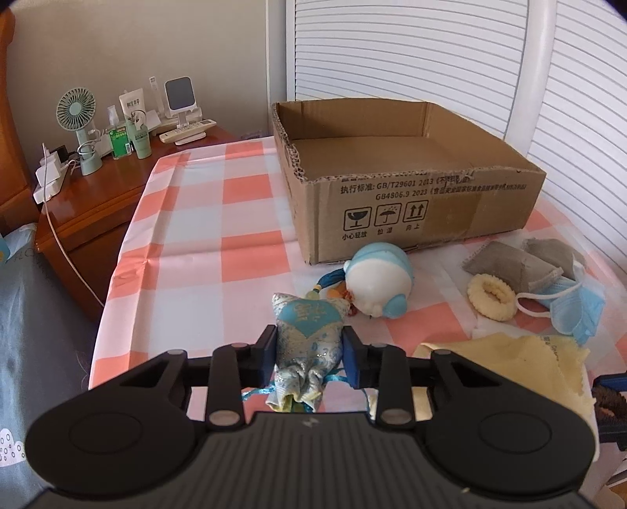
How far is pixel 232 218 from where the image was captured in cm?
28.1

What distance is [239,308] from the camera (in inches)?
8.08

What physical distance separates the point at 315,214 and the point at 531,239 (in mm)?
241

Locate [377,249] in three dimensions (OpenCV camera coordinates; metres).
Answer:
(0.044, -0.009, 0.185)

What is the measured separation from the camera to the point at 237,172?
350 mm

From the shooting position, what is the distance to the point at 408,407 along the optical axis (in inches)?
2.49

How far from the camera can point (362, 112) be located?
0.386 m

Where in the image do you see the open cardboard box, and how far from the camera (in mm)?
(407, 204), 205 mm

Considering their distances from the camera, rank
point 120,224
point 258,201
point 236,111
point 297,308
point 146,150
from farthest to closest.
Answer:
point 236,111 > point 146,150 > point 120,224 > point 258,201 > point 297,308

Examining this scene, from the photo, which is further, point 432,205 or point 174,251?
point 174,251

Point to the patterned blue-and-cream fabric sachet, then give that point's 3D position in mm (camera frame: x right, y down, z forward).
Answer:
(308, 333), at (-1, 32, 131)

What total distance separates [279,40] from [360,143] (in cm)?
70.9

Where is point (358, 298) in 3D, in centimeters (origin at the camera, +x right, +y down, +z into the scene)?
(3.0, 2.2, 18.0)

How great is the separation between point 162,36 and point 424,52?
0.702 m

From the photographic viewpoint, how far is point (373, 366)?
0.097 m

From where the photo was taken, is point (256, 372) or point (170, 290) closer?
point (256, 372)

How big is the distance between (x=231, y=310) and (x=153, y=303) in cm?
6.5

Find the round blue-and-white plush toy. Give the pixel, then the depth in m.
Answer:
(380, 283), 0.174 m

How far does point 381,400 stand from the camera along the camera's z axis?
0.067 meters

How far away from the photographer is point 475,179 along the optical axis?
20.1cm
